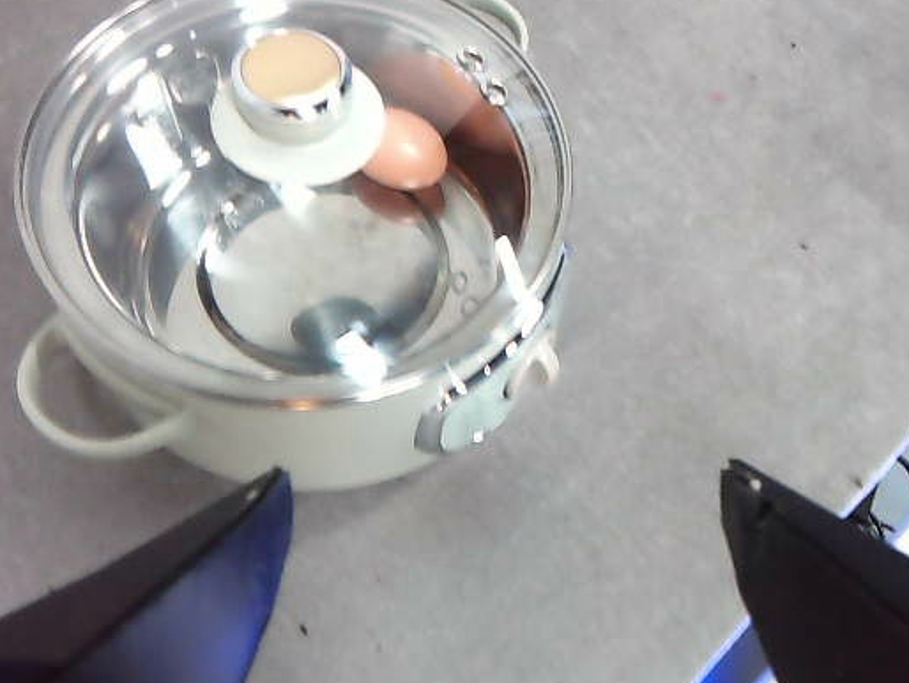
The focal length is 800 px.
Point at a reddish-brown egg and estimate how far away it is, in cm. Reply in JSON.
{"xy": [407, 147], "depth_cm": 44.7}
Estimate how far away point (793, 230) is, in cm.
54.6
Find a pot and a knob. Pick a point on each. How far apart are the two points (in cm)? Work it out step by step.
Pot: at (308, 436), depth ≈ 33.6 cm
Knob: at (294, 80), depth ≈ 31.1 cm
Difference in the image plane ≈ 14.1 cm
Depth difference = 33.6 − 31.1 = 2.5 cm
Distance = √(difference in the image plane² + depth difference²) = √(14.1² + 2.5²) = 14.3 cm
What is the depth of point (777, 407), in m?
0.487
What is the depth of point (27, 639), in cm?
8.0
